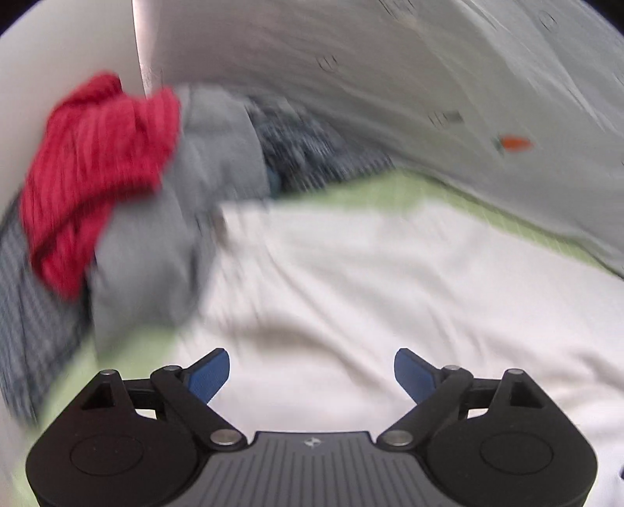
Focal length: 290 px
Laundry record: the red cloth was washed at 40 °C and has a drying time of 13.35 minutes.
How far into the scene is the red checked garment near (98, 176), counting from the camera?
~20.1 centimetres
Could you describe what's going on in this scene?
A dark two-fingered gripper with blue pads hangs open over a white cloth spread on a pale green surface. A pile of crumpled fabrics in red, grey and dark blue sits to the left. Behind it all is a greyish-white sheet with a few faint marks and a small orange patch.
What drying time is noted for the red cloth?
13.35 minutes
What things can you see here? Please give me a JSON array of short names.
["red cloth", "grey cloth", "dark blue patterned cloth", "white cloth", "pale green surface", "greyish-white sheet", "gripper"]
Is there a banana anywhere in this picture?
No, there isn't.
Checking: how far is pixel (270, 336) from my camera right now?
~24.6 centimetres
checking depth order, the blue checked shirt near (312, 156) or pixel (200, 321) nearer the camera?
pixel (200, 321)
